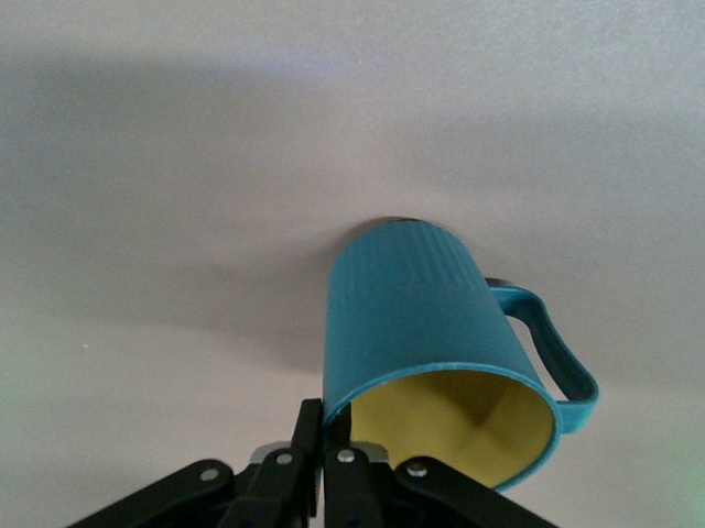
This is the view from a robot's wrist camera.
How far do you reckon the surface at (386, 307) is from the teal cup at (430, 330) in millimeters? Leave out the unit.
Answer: 20
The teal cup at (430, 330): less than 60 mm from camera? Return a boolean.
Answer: false
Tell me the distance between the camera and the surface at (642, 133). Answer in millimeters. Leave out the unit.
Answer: 189
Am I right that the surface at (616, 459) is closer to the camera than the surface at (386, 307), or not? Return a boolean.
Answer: false
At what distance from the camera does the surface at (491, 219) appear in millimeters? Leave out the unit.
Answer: 211
